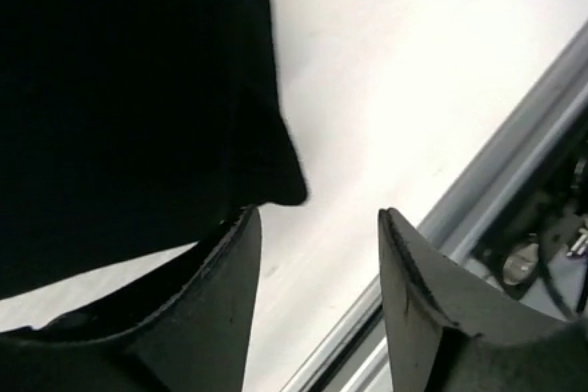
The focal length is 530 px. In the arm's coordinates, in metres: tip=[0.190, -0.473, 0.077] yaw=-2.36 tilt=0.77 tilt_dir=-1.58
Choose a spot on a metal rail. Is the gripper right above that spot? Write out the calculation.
Metal rail: pixel (581, 63)
Spot straight below the gripper: (253, 166)
Offset right in the image ≈ 0.221 m
Offset up in the image ≈ 0.010 m
Image right, in the arm's axes = (cos(yaw), sin(yaw)) = (cos(-2.36), sin(-2.36)) = (-0.710, -0.704)
Image up, in the arm's axes = (-sin(yaw), cos(yaw)) = (0.704, -0.710)
Move = offset right × image right + offset up × image up = 0.221 × (-0.710, -0.704) + 0.010 × (0.704, -0.710) = (-0.150, -0.163) m
New position = tip + move = (0.190, -0.473) + (-0.150, -0.163) = (0.040, -0.636) m
Distance to move = √((-0.150)² + (-0.163)²) = 0.222 m
Lined up (within 0.02 m)? 0.222 ≥ 0.02, so no
